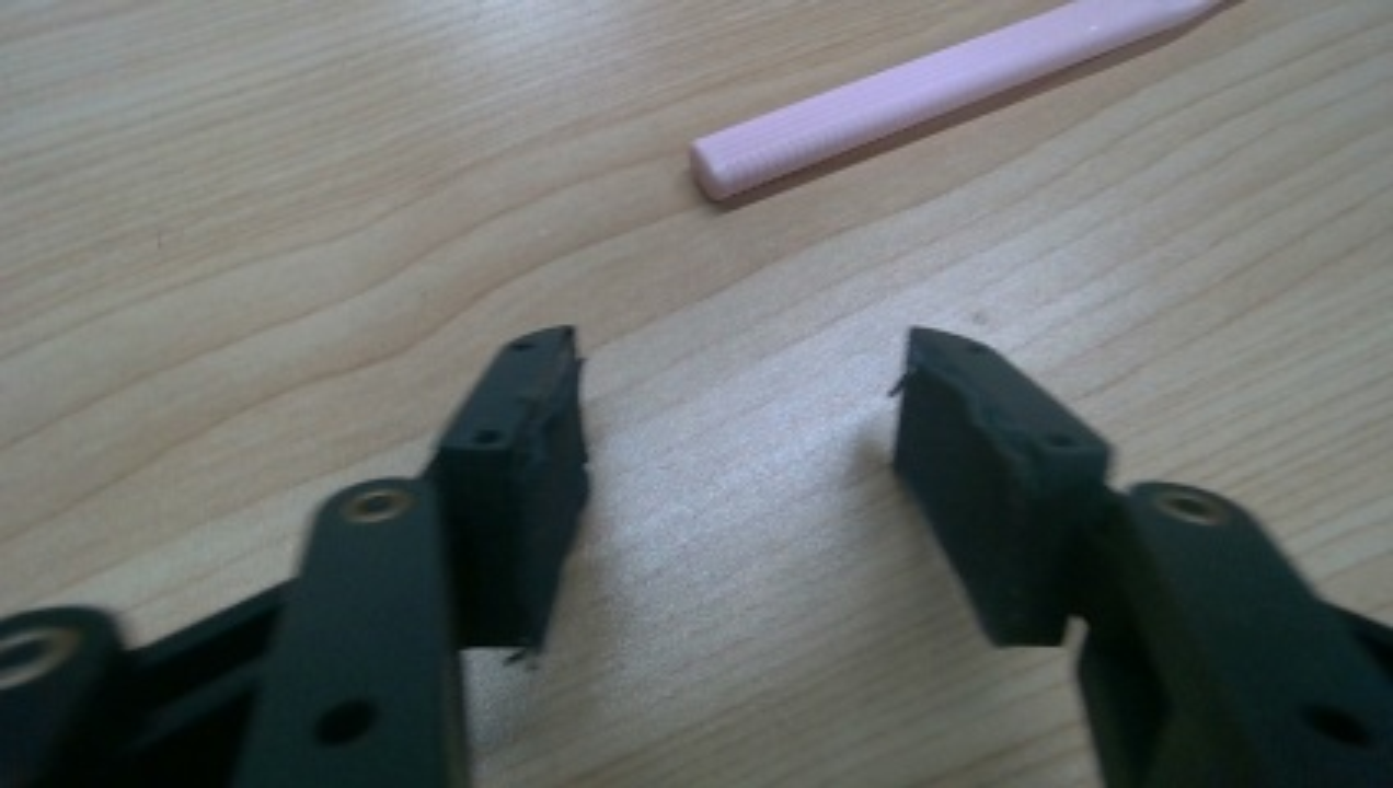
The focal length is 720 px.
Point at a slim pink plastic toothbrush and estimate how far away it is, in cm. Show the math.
Location: (872, 106)
Endpoints: (942, 49), (963, 104)
Size in the image = √((963 − 942)² + (104 − 49)²) = 59 px
Actual size ≈ 1.2 cm
Distance from the camera = focal length × actual size ÷ size in the image = 720 × 1.2 ÷ 59 = 14.6 cm
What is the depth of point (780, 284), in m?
0.129
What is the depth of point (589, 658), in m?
0.104
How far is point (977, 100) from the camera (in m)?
0.145
